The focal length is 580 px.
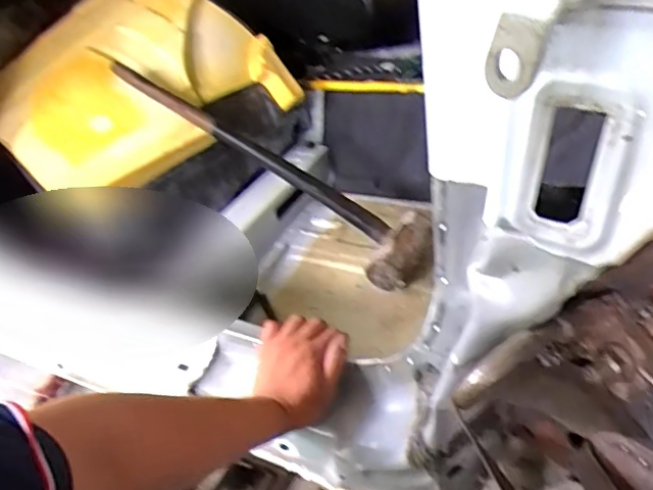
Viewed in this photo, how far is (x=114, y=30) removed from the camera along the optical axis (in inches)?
46.53

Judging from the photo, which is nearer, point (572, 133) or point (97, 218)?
point (572, 133)

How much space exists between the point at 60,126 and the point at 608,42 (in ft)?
3.14

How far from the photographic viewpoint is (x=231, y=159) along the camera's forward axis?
43.56 inches

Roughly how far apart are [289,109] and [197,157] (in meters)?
0.25

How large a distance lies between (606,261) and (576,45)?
0.429ft

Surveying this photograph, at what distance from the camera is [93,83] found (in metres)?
1.05

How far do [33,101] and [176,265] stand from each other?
391mm

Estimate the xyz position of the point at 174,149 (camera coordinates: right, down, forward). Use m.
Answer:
(-0.258, -0.162, 0.993)

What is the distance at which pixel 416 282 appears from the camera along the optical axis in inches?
38.63

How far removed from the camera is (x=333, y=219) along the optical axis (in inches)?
45.39

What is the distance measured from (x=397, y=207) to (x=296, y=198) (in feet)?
0.68

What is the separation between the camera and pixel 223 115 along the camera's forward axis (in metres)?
1.16

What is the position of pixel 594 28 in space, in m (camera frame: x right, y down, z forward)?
(0.134, -0.108, 0.285)

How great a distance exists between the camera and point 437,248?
1.685ft

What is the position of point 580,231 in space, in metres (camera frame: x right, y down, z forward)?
(0.151, -0.008, 0.341)

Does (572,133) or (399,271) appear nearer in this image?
(572,133)

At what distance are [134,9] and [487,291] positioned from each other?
1061mm

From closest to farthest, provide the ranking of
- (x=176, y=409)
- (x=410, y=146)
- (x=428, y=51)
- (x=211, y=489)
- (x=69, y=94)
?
1. (x=428, y=51)
2. (x=176, y=409)
3. (x=211, y=489)
4. (x=69, y=94)
5. (x=410, y=146)

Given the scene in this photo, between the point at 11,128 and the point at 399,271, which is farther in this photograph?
the point at 11,128

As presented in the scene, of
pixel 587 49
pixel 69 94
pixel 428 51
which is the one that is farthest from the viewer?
pixel 69 94

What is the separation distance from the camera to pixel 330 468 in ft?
2.26

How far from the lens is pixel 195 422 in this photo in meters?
0.55
